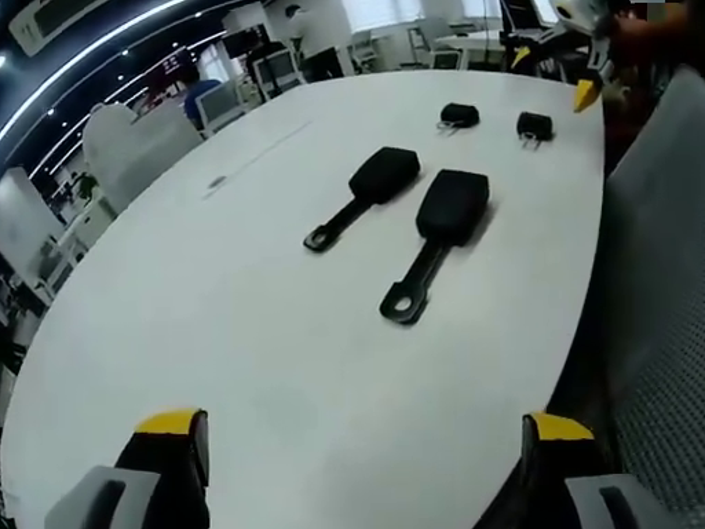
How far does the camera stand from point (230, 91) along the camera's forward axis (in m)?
1.996

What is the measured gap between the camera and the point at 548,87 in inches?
17.74

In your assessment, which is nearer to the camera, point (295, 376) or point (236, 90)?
point (295, 376)

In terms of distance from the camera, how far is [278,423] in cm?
17.3

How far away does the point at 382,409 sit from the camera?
16.2 centimetres

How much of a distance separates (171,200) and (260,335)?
0.492m

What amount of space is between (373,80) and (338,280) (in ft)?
2.428

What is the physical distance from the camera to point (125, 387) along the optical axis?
9.08 inches

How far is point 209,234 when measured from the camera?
0.367 m

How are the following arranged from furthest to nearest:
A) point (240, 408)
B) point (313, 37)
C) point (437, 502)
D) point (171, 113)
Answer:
point (313, 37) > point (171, 113) > point (240, 408) > point (437, 502)

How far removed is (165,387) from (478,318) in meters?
0.277

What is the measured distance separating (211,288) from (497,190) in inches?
12.44

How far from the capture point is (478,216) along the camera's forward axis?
232 mm

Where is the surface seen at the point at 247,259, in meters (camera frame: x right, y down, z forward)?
(-0.114, -0.006, 0.302)

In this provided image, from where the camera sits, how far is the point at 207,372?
217 millimetres

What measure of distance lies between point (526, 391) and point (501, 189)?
20.2 cm

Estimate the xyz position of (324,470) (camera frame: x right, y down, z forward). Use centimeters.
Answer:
(-1.8, 12.4, 14.4)

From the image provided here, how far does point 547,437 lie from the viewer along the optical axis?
0.067 m

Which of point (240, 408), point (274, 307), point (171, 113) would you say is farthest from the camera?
point (171, 113)

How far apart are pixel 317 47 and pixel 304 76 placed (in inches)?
26.94

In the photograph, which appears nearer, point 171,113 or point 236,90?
point 171,113

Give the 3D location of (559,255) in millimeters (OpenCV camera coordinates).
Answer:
(166, -8, 191)

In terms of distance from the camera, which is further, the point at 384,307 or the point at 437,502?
the point at 384,307
